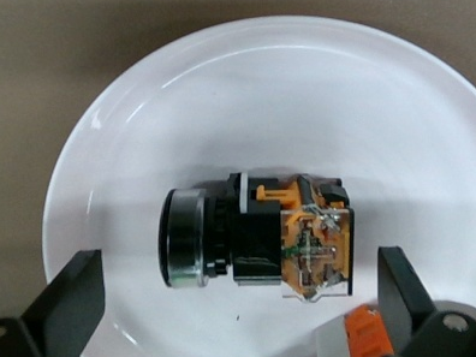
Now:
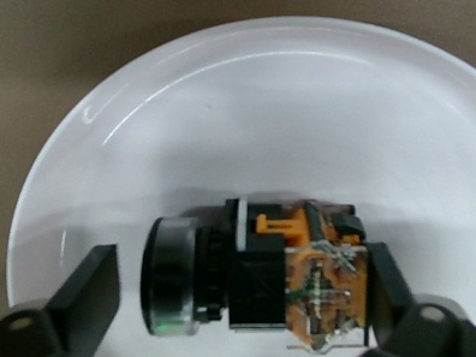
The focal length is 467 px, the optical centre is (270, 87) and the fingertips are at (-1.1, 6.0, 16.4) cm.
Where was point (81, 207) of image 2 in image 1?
[105, 182]
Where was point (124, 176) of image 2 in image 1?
[141, 154]
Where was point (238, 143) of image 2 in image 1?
[240, 125]
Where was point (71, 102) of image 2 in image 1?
[93, 93]
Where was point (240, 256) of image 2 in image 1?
[242, 218]
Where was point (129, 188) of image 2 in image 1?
[146, 165]
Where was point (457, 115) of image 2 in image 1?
[428, 101]
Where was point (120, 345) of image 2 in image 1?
[139, 304]
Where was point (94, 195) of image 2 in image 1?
[116, 172]
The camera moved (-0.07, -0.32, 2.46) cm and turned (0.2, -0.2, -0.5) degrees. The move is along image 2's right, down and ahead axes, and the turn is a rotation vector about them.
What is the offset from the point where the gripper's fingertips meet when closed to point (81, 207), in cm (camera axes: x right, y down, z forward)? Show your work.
In image 1: (105, 182)
Lens distortion: small
With the camera's turn undone = (105, 182) rotated by (-0.2, 0.2, 0.5) degrees = (106, 182)
Disparity in x = 106 - 81 = 25 px
Pixels from centre = 106 - 270 = -164 px
Depth = (focal length * move right - pixels from centre * move ahead) / disparity = (467 * (-0.07) - (-164) * 2.46) / 25 = (-32.69 - (-403.44)) / 25 = 370.75 / 25 = 14.8 cm
Right of the camera = (x - centre x) * depth / focal length = (81 - 270) * 14.8 / 467 = -6.0 cm
Down from the camera = (y - centre y) * depth / focal length = (207 - 87) * 14.8 / 467 = 3.8 cm
Offset = (right, down, depth) - fingertips = (-6.0, 3.8, 14.8) - (-1.1, 6.0, 16.4) = (-4.9, -2.2, -1.6) cm
Between the fingers? no
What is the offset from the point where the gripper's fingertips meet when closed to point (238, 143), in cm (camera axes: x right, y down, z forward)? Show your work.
In image 1: (240, 125)
Lens distortion: small
With the camera's turn undone = (240, 125) rotated by (-0.2, 0.2, 0.5) degrees = (241, 126)
Disparity in y = 126 - 143 = -17 px
Pixels from centre = 126 - 87 = 39 px
Depth = (focal length * move down - pixels from centre * move ahead) / disparity = (467 * (-0.32) - 39 * 2.46) / (-17) = (-149.44 - 95.94) / (-17) = -245.38 / (-17) = 14.4 cm
Right of the camera = (x - centre x) * depth / focal length = (238 - 270) * 14.4 / 467 = -1.0 cm
Down from the camera = (y - centre y) * depth / focal length = (143 - 87) * 14.4 / 467 = 1.7 cm
Offset = (right, down, depth) - fingertips = (-1.0, 1.7, 14.4) - (-1.1, 6.0, 16.4) = (0.1, -4.3, -2.0) cm
Between the fingers? no
